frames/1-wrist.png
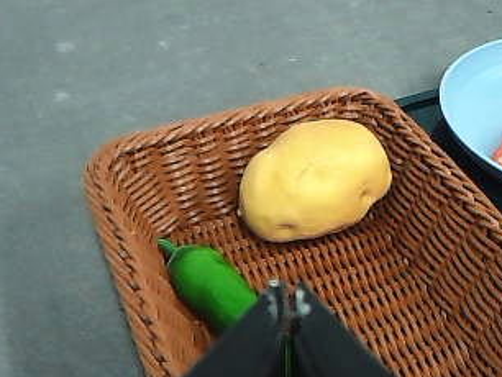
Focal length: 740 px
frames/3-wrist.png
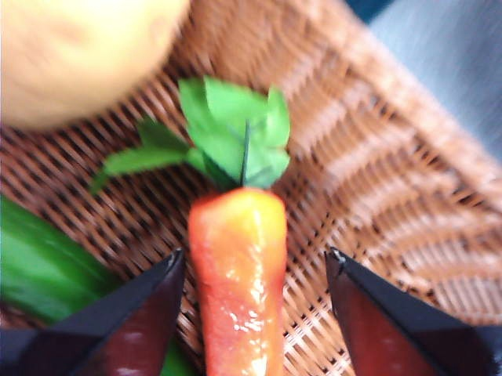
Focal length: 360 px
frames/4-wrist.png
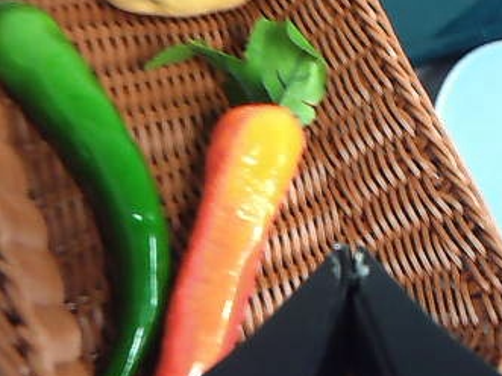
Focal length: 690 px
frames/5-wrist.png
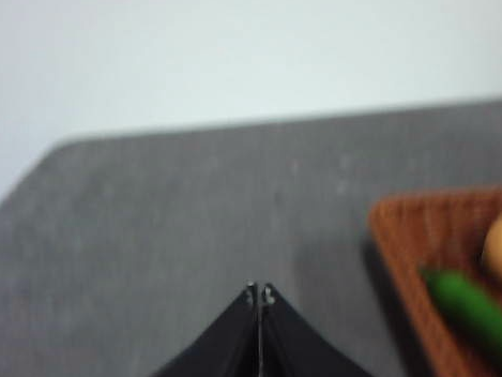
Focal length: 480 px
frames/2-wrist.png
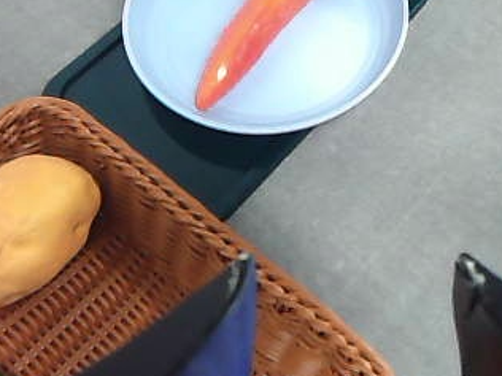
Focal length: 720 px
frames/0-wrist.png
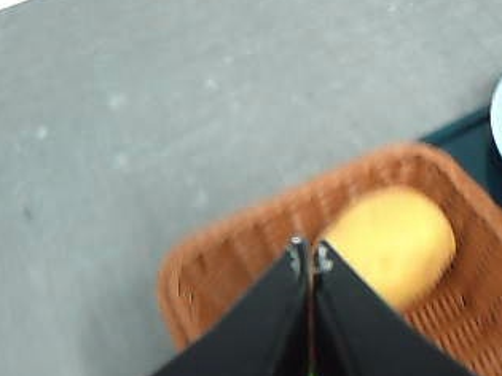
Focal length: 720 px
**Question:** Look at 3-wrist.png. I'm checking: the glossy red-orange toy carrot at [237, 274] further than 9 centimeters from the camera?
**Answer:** yes

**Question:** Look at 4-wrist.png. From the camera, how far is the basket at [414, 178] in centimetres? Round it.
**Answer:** The depth is 31 centimeters.

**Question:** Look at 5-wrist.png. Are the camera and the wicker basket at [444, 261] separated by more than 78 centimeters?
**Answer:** no

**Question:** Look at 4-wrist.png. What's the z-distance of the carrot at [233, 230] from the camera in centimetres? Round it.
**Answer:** It's about 27 centimeters away.

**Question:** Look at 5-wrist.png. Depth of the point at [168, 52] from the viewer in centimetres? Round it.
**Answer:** Depth: 74 centimeters.

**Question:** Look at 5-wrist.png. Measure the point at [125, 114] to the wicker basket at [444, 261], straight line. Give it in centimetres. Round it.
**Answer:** They're about 55 centimeters apart.

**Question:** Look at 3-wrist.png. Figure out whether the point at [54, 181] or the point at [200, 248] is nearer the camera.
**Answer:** The point at [200, 248] is nearer.

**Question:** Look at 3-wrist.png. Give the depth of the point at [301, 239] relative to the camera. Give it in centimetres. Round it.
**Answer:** That's 17 centimeters.

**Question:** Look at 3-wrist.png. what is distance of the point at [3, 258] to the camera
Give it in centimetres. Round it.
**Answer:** Roughly 13 centimeters from the viewpoint.

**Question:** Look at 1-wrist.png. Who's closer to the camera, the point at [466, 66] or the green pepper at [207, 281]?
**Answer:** The green pepper at [207, 281], by the look of it.

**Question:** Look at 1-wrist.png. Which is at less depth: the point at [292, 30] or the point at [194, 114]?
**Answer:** The point at [194, 114], I think.

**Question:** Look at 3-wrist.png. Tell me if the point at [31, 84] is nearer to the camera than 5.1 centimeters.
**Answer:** no

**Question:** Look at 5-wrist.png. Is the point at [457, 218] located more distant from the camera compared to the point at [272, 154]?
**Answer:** no

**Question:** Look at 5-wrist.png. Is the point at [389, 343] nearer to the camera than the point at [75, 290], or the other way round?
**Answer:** The point at [389, 343] is closer to the camera.

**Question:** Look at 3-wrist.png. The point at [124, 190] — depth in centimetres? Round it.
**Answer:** The point at [124, 190] sits about 17 centimeters away.

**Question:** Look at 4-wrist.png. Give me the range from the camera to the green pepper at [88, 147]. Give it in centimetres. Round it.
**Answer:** 27 centimeters or so.

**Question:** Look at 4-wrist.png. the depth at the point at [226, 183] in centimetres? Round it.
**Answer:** 28 centimeters from the camera.

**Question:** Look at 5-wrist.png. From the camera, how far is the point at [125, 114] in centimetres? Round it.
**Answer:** The camera is 78 centimeters from the point at [125, 114].

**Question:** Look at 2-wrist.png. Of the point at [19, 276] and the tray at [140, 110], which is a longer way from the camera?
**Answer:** The tray at [140, 110] is the farther one.

